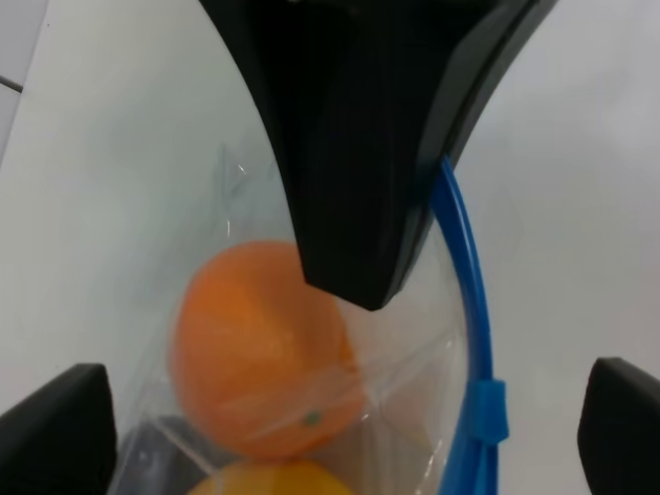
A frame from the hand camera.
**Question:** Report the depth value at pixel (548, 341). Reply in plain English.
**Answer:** Roughly 9.1in.

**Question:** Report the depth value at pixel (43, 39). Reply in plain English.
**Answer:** Roughly 19.1in.

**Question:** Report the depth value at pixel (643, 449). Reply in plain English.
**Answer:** Roughly 3.5in.

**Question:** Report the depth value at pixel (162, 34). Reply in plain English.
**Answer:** Roughly 16.0in.

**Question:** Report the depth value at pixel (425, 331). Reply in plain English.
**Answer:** Roughly 9.8in.

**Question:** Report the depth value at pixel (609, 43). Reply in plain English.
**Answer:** Roughly 9.8in.

